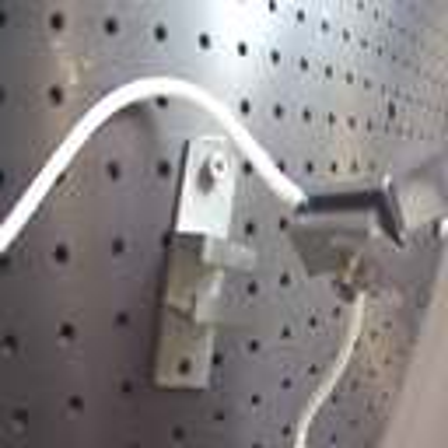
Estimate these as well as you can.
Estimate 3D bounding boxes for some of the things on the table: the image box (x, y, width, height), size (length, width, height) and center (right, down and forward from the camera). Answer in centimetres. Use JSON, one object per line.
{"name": "metal bracket", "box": [154, 140, 102, 248], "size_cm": [9.0, 3.0, 2.8], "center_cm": [-0.6, 1.4, 16.2]}

